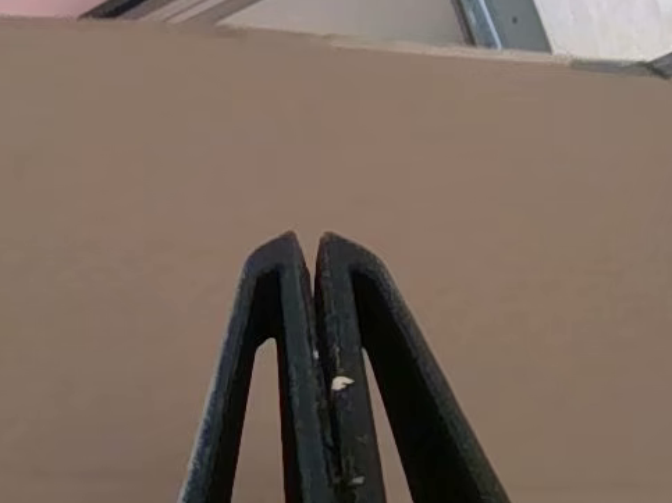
How far into the scene is pixel 152,478, counting from the camera? (Unit: centimeters)
Answer:
13.5
Pixel 49,274 closer than 7.5 centimetres to the lens?
Answer:
nope
From where the camera stands, is pixel 507,27 or pixel 664,450 closer?
Answer:
pixel 664,450
What's the camera's distance to pixel 668,410? (Unit: centimeters)
Answer:
16.4
Taking pixel 643,343 as the reference, how far behind it is pixel 653,213 in depth? (Unit: centimeters)
Answer:
4.3
How far is pixel 152,478 away from pixel 668,410? (Unit: centimeters)
Answer:
9.1
